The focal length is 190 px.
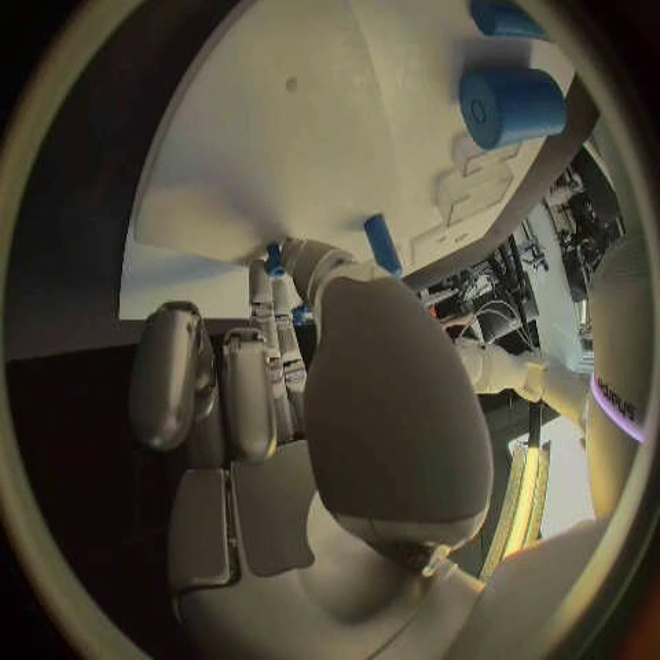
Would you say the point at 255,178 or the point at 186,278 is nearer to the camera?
the point at 255,178

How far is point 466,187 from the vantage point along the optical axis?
0.348ft

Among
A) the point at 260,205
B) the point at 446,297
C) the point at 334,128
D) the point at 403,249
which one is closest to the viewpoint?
the point at 334,128

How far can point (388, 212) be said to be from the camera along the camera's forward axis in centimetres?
13.1

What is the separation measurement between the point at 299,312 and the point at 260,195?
212mm

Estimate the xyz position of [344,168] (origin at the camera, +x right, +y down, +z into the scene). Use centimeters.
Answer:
(1.0, -6.7, 8.2)

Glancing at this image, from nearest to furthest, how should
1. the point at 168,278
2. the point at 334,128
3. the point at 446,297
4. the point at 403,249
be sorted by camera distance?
the point at 334,128 → the point at 168,278 → the point at 403,249 → the point at 446,297

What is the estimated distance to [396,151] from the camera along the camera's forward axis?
0.082 meters

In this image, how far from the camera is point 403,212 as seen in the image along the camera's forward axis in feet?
0.469

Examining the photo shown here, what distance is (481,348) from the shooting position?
0.367 m

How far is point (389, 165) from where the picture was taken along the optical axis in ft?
0.294

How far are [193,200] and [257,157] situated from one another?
0.032 meters

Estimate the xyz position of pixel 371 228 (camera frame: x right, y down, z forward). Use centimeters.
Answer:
(3.2, -5.7, 12.2)

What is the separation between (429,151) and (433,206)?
0.239 feet

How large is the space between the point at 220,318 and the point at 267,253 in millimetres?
134

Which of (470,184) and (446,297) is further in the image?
(446,297)

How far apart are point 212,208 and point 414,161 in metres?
0.118

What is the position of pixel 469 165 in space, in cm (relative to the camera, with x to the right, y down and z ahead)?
(9.9, -9.1, 8.6)

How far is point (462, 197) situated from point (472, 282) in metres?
1.351

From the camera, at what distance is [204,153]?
0.048 m

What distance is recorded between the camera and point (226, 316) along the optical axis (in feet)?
0.711

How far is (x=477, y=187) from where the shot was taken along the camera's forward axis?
10.6cm

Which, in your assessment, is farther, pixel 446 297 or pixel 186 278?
pixel 446 297
